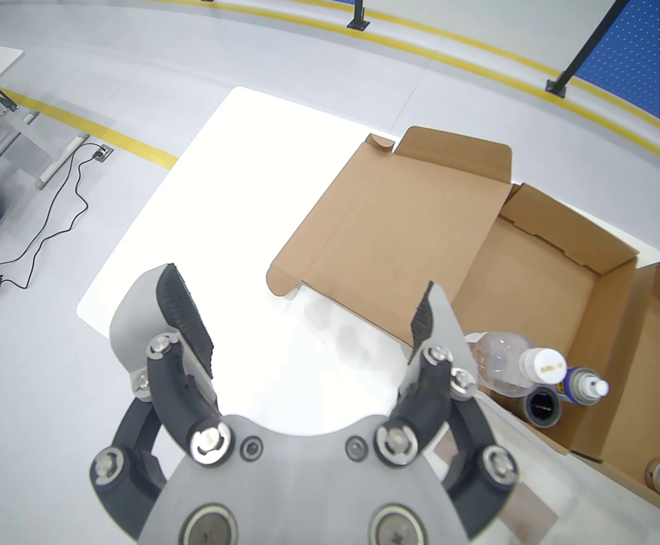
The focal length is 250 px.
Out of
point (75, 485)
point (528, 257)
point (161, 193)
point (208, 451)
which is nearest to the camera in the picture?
point (208, 451)

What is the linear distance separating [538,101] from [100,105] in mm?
3047

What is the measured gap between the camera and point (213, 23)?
1.896 m

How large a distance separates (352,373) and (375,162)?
377 mm

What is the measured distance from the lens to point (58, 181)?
1.521 meters

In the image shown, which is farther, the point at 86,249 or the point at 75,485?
the point at 86,249

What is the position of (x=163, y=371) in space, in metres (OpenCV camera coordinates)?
(-0.048, 0.031, 0.077)

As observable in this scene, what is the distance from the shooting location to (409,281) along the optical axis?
1.181ft

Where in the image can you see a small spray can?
(582, 385)

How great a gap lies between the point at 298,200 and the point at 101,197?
64.55 inches

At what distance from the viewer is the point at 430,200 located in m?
0.402

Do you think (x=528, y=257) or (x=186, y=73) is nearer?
(x=528, y=257)

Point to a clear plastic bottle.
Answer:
(500, 355)

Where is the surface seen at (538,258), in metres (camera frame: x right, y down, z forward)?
(0.382, -0.029, 0.400)

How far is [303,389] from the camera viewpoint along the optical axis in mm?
381

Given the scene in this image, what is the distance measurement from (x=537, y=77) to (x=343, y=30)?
1.424 metres

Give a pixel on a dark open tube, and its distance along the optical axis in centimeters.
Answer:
[541,407], 29.1 centimeters

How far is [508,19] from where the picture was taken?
167.0cm

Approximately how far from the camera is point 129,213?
4.586ft

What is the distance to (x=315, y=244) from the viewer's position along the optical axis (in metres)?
0.427
